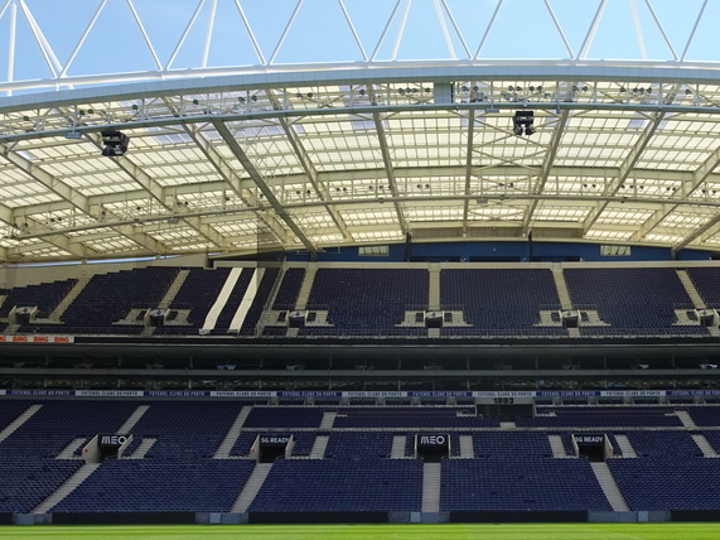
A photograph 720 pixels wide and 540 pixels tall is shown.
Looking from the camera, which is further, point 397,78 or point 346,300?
point 346,300

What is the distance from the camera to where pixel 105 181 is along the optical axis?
38.6 m

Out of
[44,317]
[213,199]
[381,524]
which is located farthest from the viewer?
[44,317]

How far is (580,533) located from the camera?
23422 mm

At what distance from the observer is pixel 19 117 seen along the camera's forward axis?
29.9 meters

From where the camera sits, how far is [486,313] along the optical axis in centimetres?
4985

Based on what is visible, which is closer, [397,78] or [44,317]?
[397,78]

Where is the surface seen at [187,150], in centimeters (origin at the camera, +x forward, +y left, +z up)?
(3543, 765, 530)

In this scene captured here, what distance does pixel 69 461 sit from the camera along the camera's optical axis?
40962 millimetres

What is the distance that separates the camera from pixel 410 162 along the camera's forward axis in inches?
1483

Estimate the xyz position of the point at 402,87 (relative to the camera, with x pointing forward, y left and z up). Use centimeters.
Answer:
(2816, -168, 672)

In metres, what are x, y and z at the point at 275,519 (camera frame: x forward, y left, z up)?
(34.01, 3.85, -11.50)

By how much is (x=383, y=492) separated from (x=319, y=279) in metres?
22.0

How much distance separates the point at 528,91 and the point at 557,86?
3.56 ft

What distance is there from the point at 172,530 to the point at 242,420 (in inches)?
678

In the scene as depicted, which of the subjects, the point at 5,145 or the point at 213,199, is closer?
the point at 5,145

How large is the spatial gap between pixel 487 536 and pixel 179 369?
32655 millimetres

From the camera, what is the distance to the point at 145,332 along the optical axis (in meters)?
48.2

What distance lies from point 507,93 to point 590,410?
25.2 meters

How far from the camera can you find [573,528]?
26728mm

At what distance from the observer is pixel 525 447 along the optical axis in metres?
40.3

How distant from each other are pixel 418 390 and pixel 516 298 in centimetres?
962

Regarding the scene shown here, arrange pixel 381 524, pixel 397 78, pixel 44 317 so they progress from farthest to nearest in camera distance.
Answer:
pixel 44 317 → pixel 381 524 → pixel 397 78
